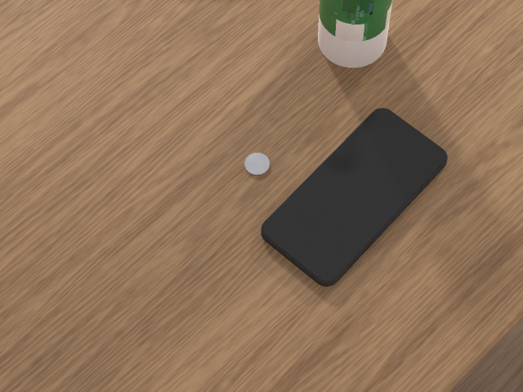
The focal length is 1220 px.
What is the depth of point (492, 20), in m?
1.065
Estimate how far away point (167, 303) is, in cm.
95.1
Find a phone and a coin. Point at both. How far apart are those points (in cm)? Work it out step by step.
Phone: at (354, 196), depth ≈ 98.1 cm
Coin: at (257, 163), depth ≈ 100.3 cm
Offset in the image plane ≈ 8.3 cm
Depth offset = 100.3 - 98.1 = 2.2 cm
Straight-line distance = sqrt(offset in the image plane^2 + depth offset^2) = sqrt(8.3^2 + 2.2^2) = 8.6 cm
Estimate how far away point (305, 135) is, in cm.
101.7
